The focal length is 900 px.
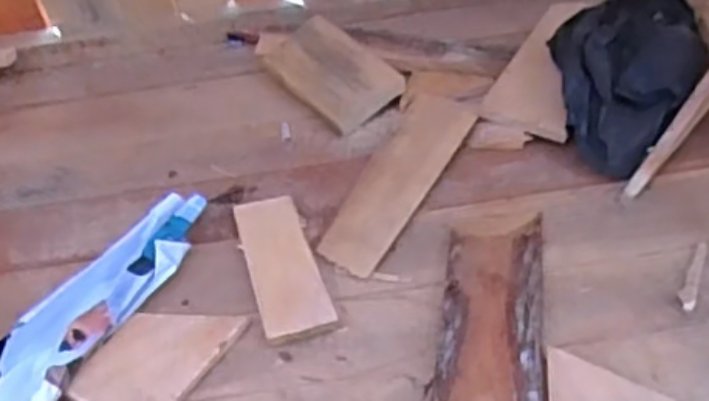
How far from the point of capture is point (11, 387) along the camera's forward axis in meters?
0.725

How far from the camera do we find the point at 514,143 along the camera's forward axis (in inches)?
37.07

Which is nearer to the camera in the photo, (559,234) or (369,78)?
(559,234)

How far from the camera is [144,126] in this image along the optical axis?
40.45 inches

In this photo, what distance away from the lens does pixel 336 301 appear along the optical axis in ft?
2.653

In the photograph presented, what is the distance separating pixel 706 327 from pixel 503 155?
27.2 centimetres

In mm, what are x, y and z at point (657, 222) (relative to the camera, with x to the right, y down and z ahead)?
(284, 20, 850)

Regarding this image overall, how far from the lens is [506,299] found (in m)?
0.770

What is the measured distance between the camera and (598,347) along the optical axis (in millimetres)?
751

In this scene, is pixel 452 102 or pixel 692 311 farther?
pixel 452 102

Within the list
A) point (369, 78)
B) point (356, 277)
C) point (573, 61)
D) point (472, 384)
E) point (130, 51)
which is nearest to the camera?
point (472, 384)

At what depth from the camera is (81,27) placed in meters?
1.145

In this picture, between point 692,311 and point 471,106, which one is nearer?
point 692,311

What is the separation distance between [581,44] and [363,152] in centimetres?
24.8

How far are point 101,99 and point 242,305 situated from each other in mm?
389

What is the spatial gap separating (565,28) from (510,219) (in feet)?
0.758

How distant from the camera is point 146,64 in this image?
1100mm

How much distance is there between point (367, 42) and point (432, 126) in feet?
0.474

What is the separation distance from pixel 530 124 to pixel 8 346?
1.759ft

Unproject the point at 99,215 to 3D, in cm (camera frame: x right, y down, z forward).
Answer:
(-26.3, 1.6, 92.5)

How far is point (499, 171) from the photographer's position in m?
0.913

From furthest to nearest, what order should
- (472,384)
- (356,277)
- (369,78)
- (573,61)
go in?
1. (369,78)
2. (573,61)
3. (356,277)
4. (472,384)

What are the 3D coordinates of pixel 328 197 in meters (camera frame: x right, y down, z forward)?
(-0.026, -0.003, 0.905)
